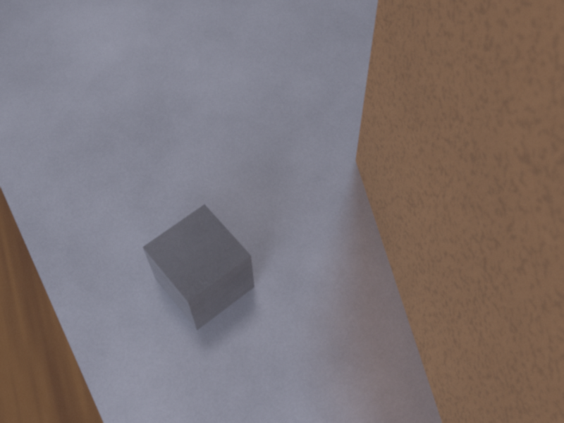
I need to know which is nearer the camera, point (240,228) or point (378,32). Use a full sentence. In the comparison between point (240,228) and point (378,32), the closer to the camera is point (378,32).
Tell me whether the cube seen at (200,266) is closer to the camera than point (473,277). No
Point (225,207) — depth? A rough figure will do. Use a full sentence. Point (225,207) is at a depth of 0.26 m.
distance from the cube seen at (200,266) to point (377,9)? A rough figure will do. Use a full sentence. The distance separating the cube seen at (200,266) and point (377,9) is roughly 0.09 m.
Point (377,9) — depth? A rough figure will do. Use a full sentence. From the lens, point (377,9) is about 0.20 m away.
